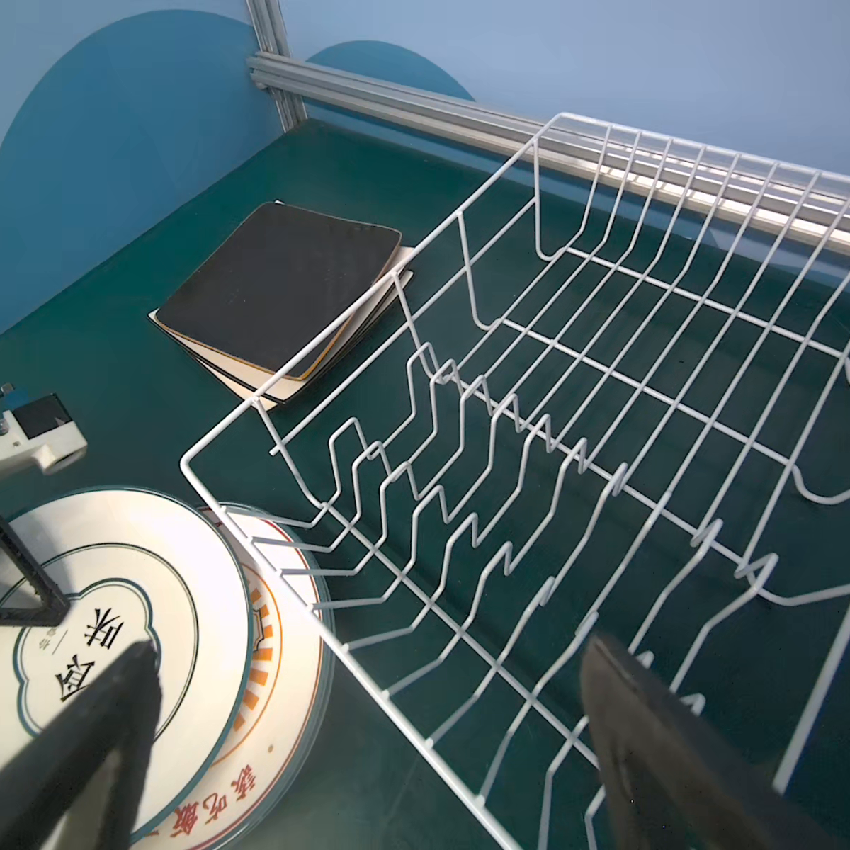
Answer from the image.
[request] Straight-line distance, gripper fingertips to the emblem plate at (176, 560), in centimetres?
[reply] 26.7
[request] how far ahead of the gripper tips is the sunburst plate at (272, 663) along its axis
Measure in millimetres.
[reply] 143
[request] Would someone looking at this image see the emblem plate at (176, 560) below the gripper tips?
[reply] no
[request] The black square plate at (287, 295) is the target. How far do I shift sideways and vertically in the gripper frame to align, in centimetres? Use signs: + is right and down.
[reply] (-6.8, 5.1)
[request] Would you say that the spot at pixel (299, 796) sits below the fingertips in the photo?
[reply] yes
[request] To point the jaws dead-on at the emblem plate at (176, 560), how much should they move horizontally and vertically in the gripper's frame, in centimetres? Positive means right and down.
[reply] (-12.2, 15.6)
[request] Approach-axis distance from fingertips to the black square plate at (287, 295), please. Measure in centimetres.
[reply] 41.3
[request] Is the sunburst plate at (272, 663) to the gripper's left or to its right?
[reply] left
